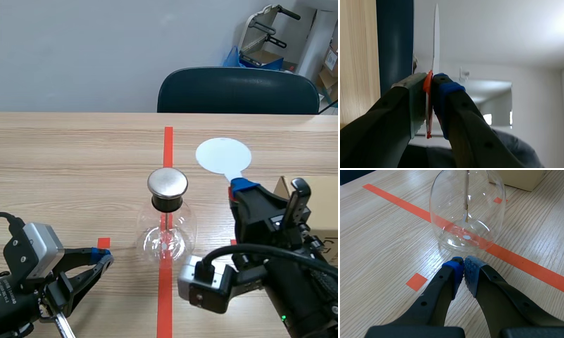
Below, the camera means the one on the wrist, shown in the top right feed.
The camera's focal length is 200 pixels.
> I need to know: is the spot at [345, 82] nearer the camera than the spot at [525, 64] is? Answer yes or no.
Yes
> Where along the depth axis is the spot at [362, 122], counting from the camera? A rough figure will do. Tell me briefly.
7 cm from the camera.
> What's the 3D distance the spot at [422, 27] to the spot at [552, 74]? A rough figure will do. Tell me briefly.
Around 197 cm.
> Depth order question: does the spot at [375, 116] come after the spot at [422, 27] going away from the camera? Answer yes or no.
No
